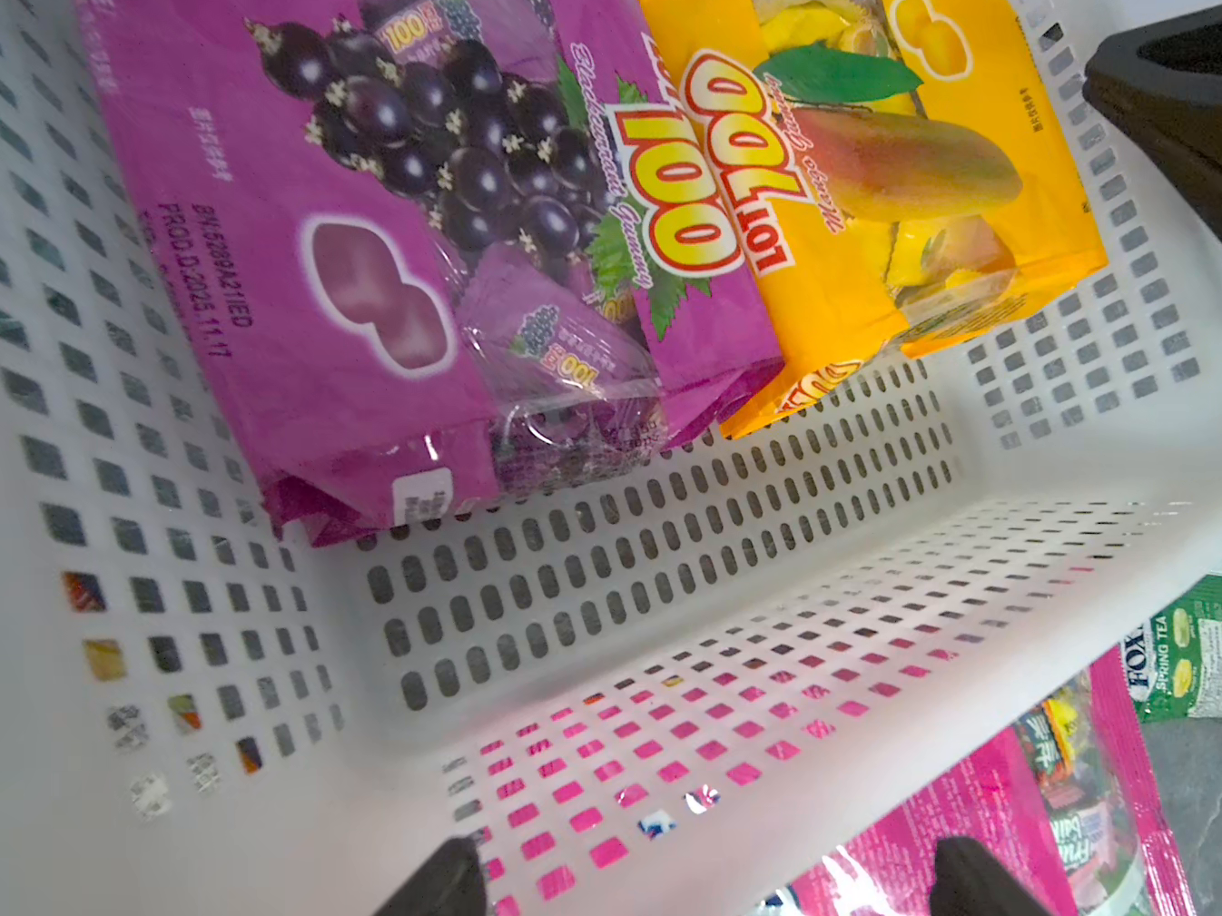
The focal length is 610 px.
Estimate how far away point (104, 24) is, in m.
0.126
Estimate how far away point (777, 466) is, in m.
0.251
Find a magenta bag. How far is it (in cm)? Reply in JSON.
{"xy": [465, 320], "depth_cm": 14.9}
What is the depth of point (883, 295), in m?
0.196
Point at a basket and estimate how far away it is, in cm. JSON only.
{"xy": [180, 722], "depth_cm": 10.7}
